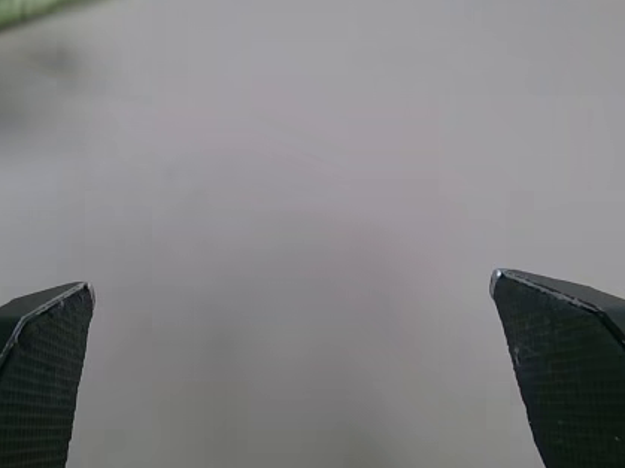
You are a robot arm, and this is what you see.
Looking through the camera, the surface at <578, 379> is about 0.082 meters away.
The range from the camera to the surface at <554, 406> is 0.087 meters.
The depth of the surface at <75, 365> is 0.089 meters.
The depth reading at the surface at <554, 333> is 0.088 meters.
